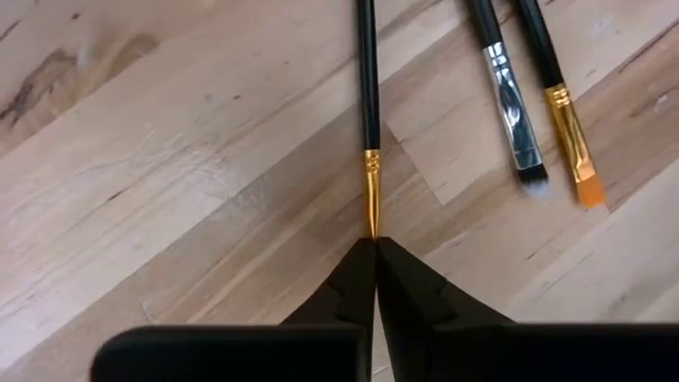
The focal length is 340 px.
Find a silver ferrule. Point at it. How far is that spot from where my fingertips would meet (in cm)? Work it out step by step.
Where the fingertips would meet: pixel (379, 249), depth ≈ 10.9 cm
Silver ferrule: pixel (510, 101), depth ≈ 9.8 cm
Ahead = object depth - fingertip depth = 9.8 - 10.9 = -1.1 cm
Right of the fingertips ≈ 3.7 cm
Down from the fingertips ≈ -4.4 cm
Straight-line distance = sqrt(ahead^2 + right^2 + down^2) = sqrt((-1.1)^2 + 3.7^2 + (-4.4)^2) = 5.9 cm
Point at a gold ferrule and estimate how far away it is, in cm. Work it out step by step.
Pixel: (373, 159)
Edge pixels: (372, 150), (372, 237)
Size in pixels = 237 - 150 = 87 px
Actual size ≈ 2.5 cm
Depth = focal length * actual size / size in pixels = 340 * 2.5 / 87 = 9.8 cm
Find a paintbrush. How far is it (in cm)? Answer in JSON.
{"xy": [588, 181], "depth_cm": 10.7}
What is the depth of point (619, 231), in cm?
11.5
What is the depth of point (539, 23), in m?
0.096
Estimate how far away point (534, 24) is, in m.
0.096
